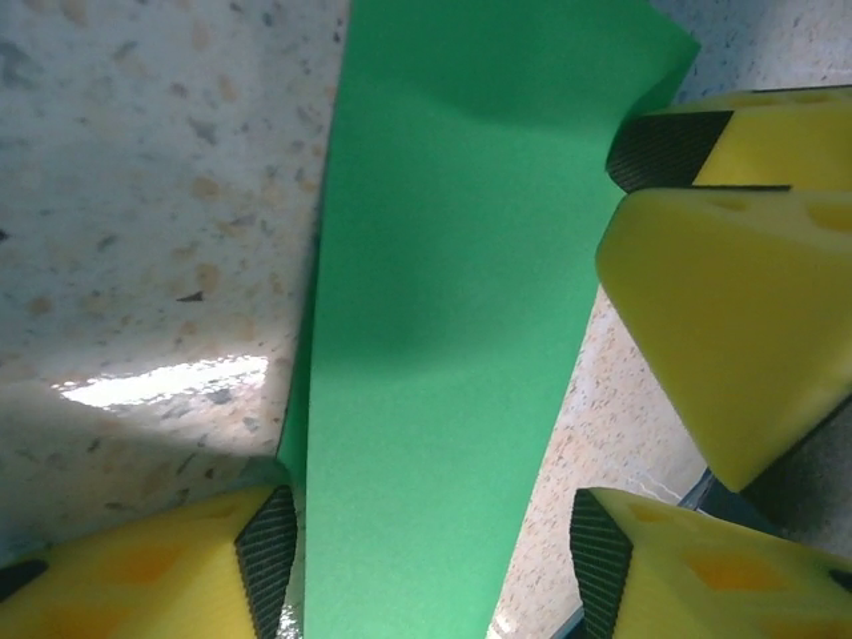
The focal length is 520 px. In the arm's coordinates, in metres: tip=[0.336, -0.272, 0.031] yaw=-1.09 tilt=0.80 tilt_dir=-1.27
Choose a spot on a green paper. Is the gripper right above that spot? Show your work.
Green paper: at (471, 199)
Where the gripper would land: (362, 448)
Gap right in the image ~ 0.029 m
Gap up in the image ~ 0.046 m
Image right, in the arm's axes = (cos(yaw), sin(yaw)) = (cos(-1.09), sin(-1.09)) = (0.462, -0.887)
Image up, in the arm's axes = (-sin(yaw), cos(yaw)) = (0.887, 0.462)
Move = gap right * image right + gap up * image up = 0.029 * (0.462, -0.887) + 0.046 * (0.887, 0.462) = (0.054, -0.004) m
Target = tip + move = (0.336, -0.272) + (0.054, -0.004) = (0.390, -0.276) m
Distance to move = sqrt(0.054**2 + (-0.004)**2) = 0.054 m
Lined up (within 0.02 m)? 0.054 >= 0.02, so no
